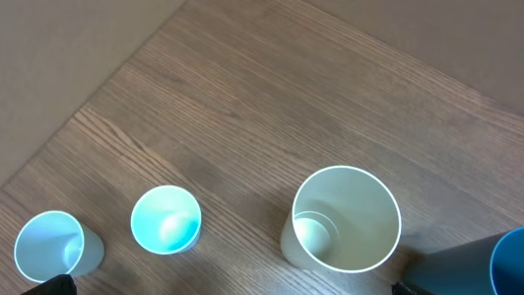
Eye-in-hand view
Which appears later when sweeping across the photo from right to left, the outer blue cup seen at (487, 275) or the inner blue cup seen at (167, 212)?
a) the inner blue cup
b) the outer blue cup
a) the inner blue cup
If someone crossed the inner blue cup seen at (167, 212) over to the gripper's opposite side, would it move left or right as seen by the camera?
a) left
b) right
b) right
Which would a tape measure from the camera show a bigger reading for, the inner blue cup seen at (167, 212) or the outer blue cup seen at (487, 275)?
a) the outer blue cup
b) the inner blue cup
b) the inner blue cup
